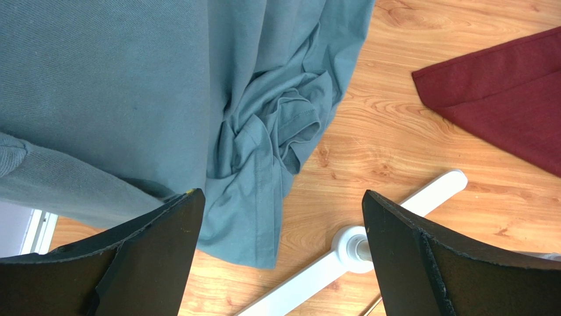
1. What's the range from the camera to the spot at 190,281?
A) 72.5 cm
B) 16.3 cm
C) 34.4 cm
C
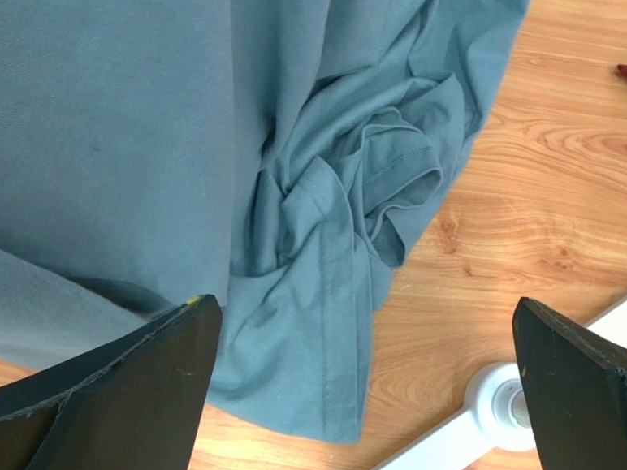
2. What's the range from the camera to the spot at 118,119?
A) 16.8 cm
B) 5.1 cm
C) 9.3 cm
A
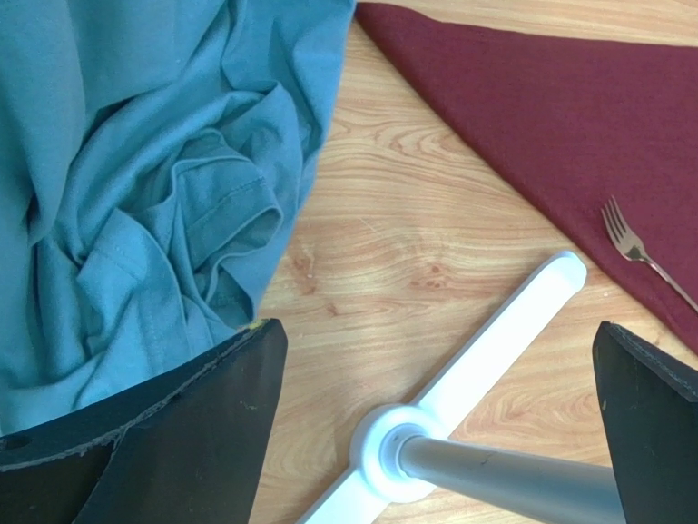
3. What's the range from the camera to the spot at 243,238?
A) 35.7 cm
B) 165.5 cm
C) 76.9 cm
A
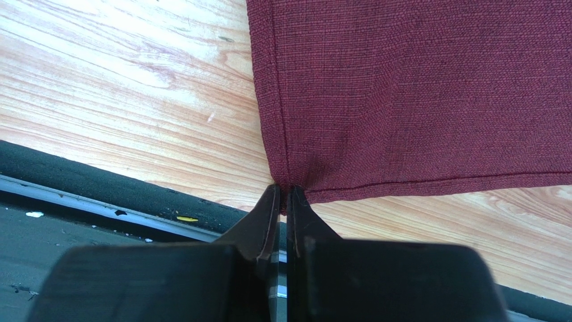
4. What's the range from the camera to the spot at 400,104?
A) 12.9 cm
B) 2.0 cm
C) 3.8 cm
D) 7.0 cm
A
